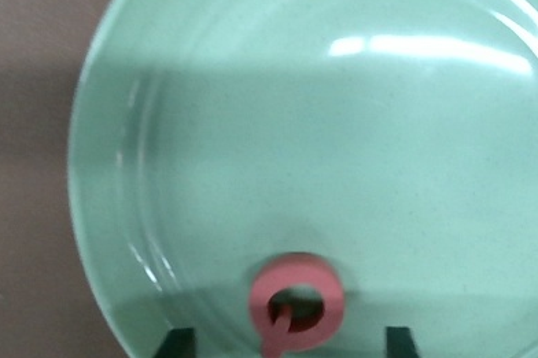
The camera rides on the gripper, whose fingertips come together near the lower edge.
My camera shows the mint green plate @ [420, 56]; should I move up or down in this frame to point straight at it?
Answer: Up
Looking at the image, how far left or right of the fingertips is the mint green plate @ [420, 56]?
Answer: Right: 0.041 m
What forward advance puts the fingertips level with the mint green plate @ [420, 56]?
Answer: 0.015 m
